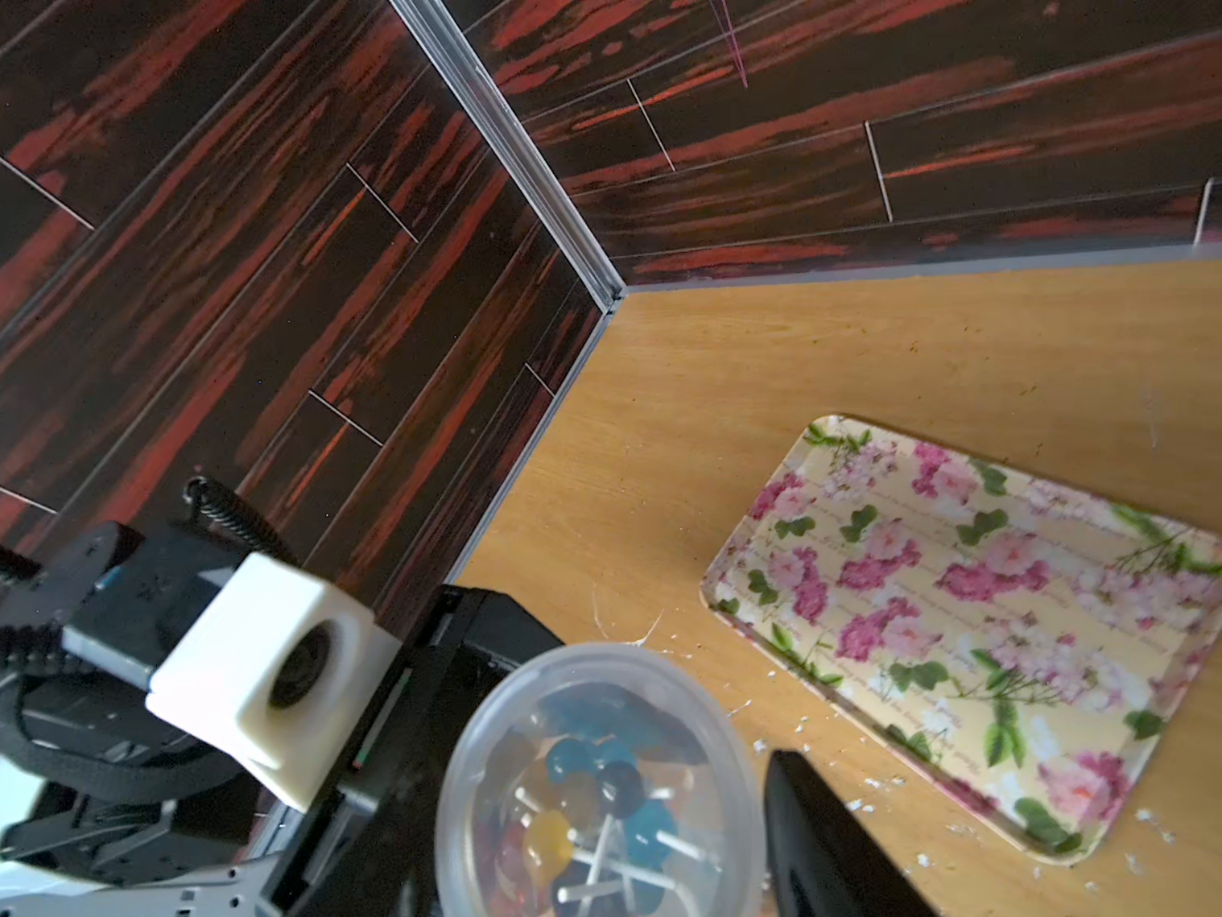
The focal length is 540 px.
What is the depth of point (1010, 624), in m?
0.368
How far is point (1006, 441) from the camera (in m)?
0.433
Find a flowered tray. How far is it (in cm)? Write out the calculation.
Location: (999, 615)
Opposite edges: (884, 739), (1044, 480)
Apparent size = sqrt((1044 - 884)^2 + (739 - 480)^2) = 304 px
Physical size ≈ 21.2 cm
Distance from the camera = focal length * physical size / apparent size = 540 * 21.2 / 304 = 37.7 cm
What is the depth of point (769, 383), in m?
0.604
